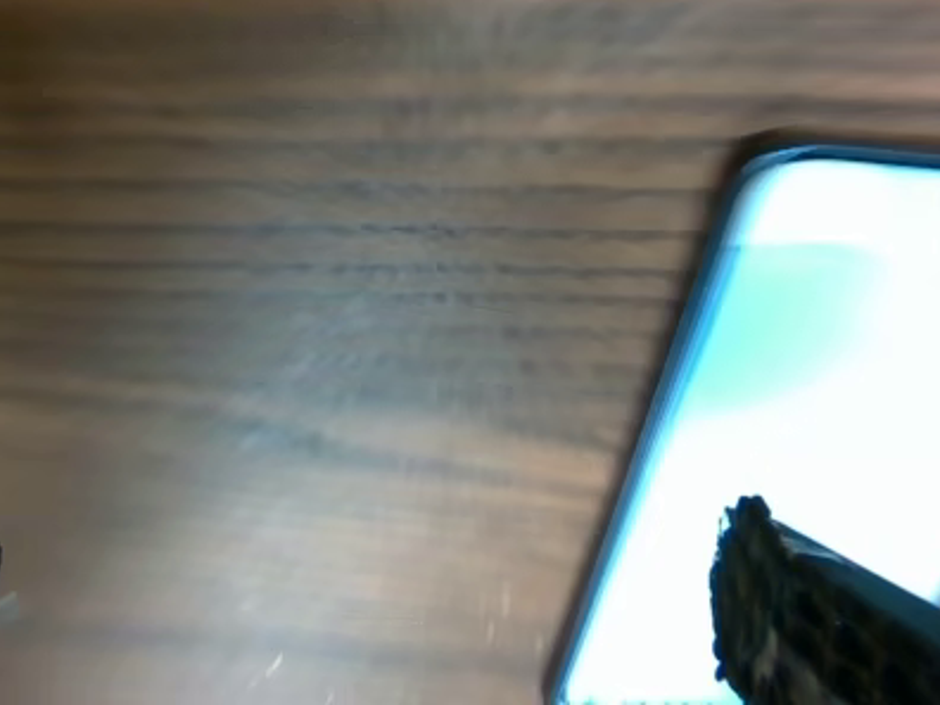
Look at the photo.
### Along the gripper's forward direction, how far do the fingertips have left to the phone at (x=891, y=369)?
The phone at (x=891, y=369) is 4.4 cm ahead.

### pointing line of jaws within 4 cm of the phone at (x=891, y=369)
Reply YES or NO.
NO

